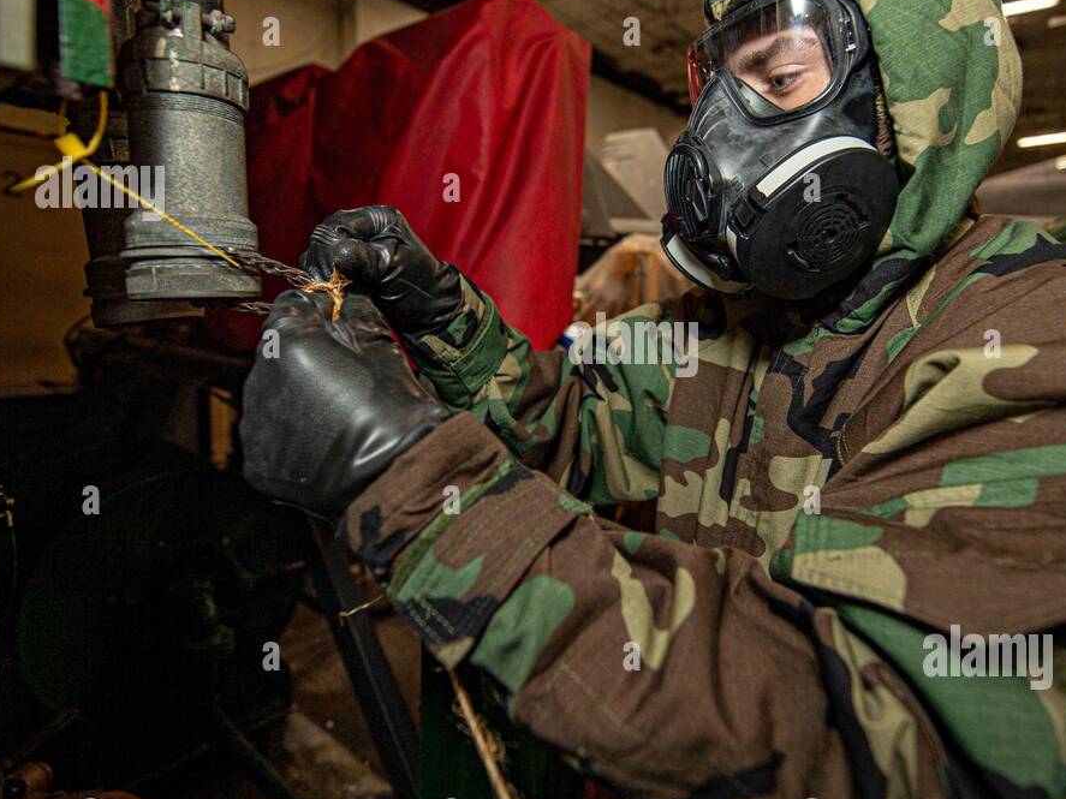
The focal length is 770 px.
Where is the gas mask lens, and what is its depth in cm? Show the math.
Pixel: (778, 48)
Edges: (689, 78), (850, 25)
Span in the image = sqrt((850 - 689)^2 + (78 - 25)^2) = 169 px
Real span ≈ 15.3 cm
Depth = focal length * real span / span in the image = 770 * 15.3 / 169 = 69.7 cm
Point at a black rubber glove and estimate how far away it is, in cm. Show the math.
Pixel: (329, 405)
Edges: (309, 510), (350, 296)
Span in the image = sqrt((350 - 309)^2 + (510 - 296)^2) = 218 px
Real span ≈ 14.4 cm
Depth = focal length * real span / span in the image = 770 * 14.4 / 218 = 50.9 cm
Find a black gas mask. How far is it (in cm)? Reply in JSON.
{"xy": [780, 149], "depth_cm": 67.0}
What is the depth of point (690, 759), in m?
0.432
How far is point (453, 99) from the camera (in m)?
1.031
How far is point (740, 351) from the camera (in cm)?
79.2
